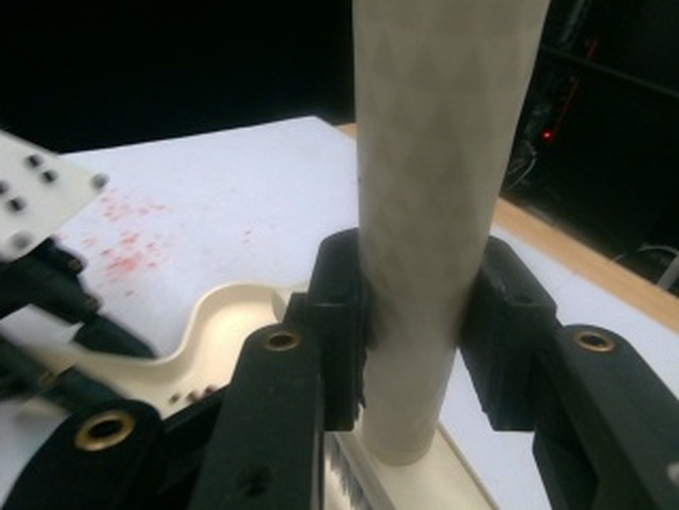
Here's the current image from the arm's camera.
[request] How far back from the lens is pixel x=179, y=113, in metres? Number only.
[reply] 1.152
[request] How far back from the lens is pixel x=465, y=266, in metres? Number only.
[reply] 0.079
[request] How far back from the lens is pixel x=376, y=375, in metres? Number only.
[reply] 0.100
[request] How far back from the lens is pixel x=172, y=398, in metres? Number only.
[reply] 0.261
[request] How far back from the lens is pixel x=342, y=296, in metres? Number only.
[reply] 0.077
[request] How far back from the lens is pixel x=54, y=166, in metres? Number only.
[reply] 0.186
